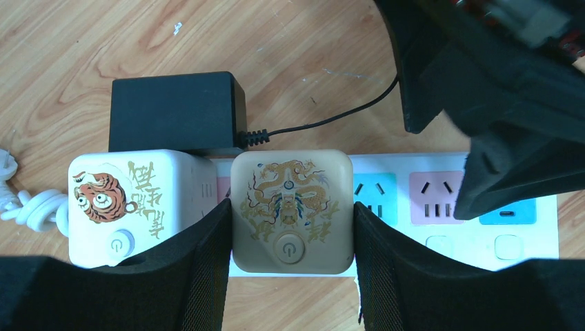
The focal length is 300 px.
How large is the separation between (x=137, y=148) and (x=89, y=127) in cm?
11.5

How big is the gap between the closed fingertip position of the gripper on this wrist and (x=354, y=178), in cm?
5.6

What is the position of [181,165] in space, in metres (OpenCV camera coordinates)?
(-0.055, -0.002, 0.142)

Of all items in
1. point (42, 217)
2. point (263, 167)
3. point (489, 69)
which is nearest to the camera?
point (489, 69)

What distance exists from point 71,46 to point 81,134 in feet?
0.23

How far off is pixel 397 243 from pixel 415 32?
0.10m

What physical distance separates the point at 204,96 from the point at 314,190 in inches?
2.95

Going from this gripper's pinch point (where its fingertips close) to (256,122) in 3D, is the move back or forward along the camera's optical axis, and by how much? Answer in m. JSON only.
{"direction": "forward", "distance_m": 0.074}

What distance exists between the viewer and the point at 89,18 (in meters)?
0.23

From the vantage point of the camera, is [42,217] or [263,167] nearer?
[263,167]

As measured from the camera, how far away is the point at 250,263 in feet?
0.44

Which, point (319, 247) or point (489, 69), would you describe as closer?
point (489, 69)

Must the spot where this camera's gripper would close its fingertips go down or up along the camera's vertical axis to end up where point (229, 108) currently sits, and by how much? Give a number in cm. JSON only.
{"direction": "up", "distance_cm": 4.9}

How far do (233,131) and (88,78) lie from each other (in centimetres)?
16.3

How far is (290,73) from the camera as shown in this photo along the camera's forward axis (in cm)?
22.1

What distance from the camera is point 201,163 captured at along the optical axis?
0.555ft

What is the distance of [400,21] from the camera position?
0.13m

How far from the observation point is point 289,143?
22.2 cm

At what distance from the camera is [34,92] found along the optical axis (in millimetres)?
236

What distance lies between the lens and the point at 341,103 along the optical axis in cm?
21.9

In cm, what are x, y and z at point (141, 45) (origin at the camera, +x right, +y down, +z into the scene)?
(-12.2, -9.6, 22.9)

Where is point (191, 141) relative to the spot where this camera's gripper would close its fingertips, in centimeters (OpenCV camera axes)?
(-5.4, -3.3, 0.4)

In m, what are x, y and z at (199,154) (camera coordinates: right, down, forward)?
(-0.055, -0.008, 0.165)

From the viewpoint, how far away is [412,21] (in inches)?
5.30

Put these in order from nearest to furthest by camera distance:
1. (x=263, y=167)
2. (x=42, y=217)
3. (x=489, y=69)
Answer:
(x=489, y=69)
(x=263, y=167)
(x=42, y=217)

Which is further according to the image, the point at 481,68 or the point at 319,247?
the point at 319,247

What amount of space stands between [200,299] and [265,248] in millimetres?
52
